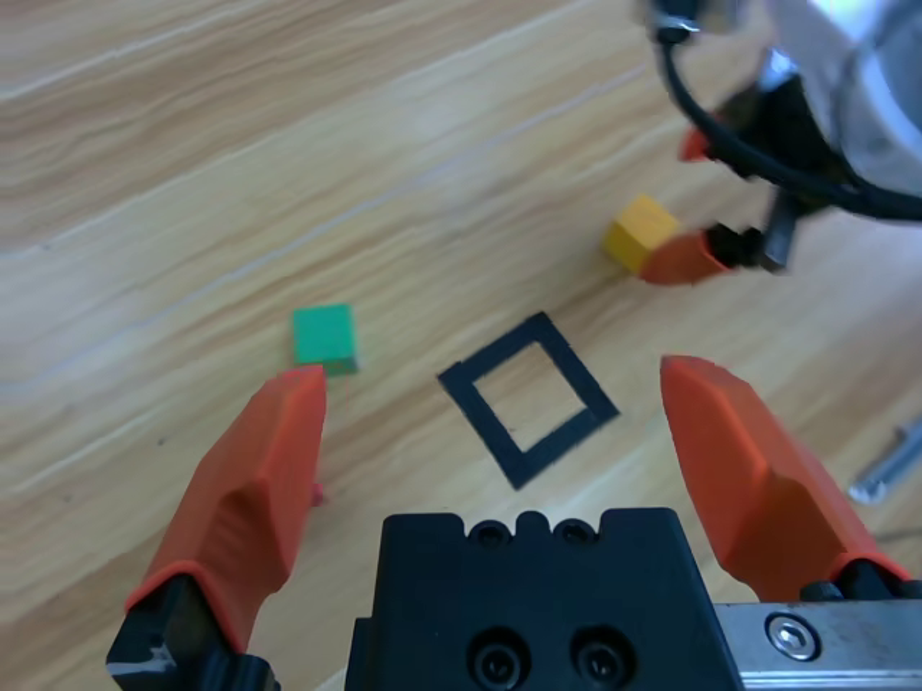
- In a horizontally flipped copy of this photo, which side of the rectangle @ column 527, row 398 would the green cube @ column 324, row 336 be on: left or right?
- Right.
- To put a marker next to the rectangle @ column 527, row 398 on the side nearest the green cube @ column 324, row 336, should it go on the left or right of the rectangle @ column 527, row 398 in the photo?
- Left.
